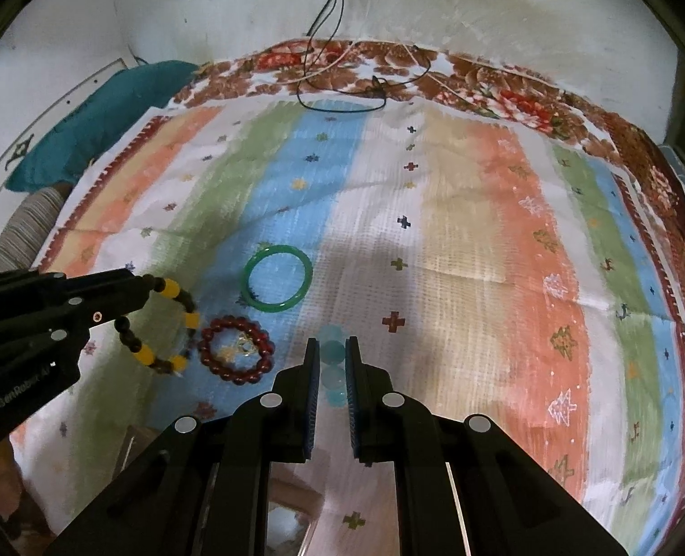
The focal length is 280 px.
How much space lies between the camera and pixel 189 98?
1.913 feet

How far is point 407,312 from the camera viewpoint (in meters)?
0.24

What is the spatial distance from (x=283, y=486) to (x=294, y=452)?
0.15m

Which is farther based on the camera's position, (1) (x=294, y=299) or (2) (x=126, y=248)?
(2) (x=126, y=248)

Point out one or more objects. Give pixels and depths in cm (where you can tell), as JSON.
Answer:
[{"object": "dark red bead bracelet", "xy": [237, 350]}, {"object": "striped cloth", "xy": [472, 257], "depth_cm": 26.9}, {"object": "teal cushion", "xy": [94, 122]}, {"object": "pale blue bead bracelet", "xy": [332, 363]}, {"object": "green bangle", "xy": [277, 283]}]

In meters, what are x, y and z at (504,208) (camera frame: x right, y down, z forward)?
(0.213, -0.092, 0.312)

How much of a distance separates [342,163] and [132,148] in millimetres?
553

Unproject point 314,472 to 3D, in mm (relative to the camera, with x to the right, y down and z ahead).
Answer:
(-21, 148, 173)

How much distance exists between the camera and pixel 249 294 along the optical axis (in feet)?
0.86

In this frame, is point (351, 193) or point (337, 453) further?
point (351, 193)

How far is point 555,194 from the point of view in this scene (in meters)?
0.34

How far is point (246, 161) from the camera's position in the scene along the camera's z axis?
1.254 feet

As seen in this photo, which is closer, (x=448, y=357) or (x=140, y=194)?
(x=448, y=357)

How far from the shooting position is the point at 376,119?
1.417 ft

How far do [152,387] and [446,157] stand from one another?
47.1 cm

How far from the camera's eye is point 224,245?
29.6cm

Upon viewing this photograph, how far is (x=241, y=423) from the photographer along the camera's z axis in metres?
0.07

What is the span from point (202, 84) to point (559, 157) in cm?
94.0
